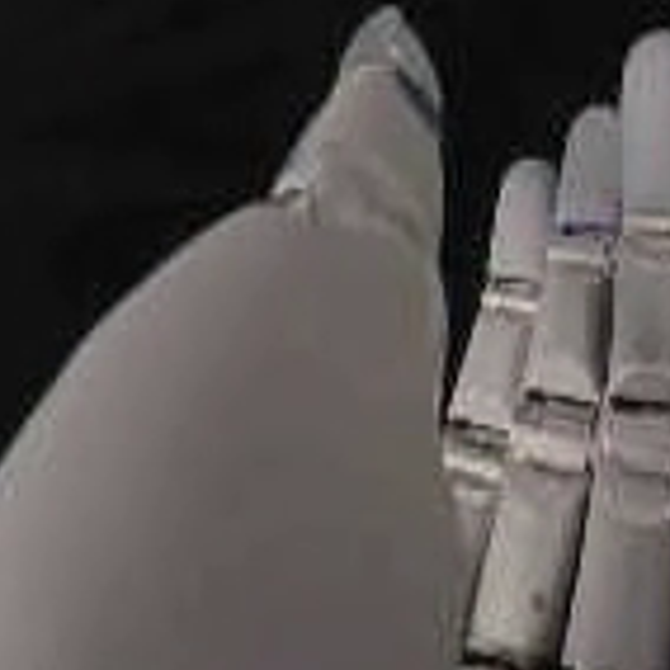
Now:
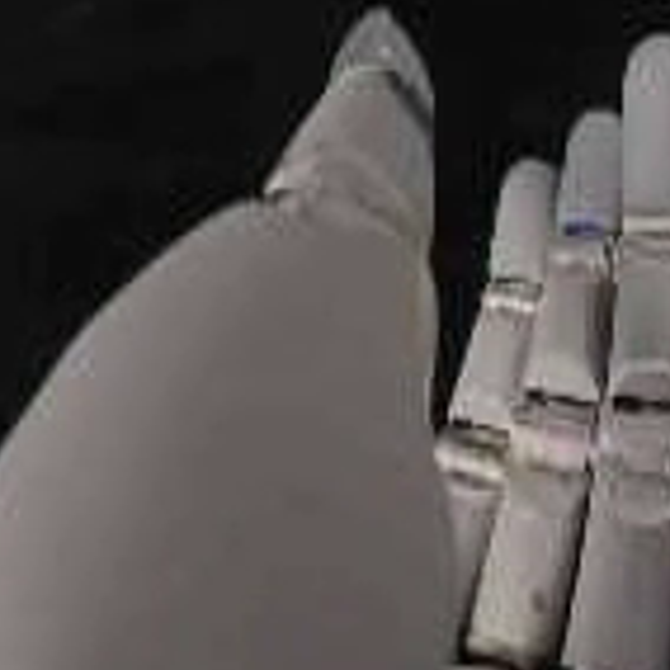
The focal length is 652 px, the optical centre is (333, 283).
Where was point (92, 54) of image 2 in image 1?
[121, 59]
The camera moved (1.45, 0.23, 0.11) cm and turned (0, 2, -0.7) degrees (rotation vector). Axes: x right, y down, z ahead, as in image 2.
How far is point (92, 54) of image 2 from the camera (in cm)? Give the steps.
Same point in image 1: (121, 59)
Lens distortion: too large to triangulate
Depth: about 91.8 cm
